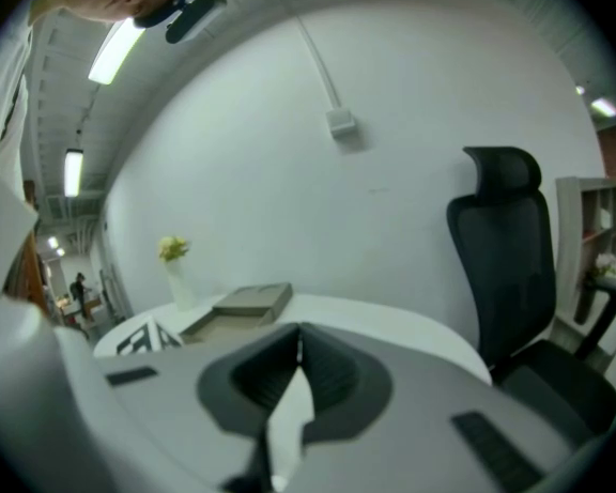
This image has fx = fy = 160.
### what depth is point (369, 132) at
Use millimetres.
roughly 470 mm

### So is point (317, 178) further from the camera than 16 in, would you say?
yes

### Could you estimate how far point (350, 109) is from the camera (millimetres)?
roughly 469 mm

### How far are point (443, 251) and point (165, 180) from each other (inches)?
roughly 60.1 in

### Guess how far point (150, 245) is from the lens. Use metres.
roughly 0.973 m

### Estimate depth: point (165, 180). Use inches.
roughly 31.5 in

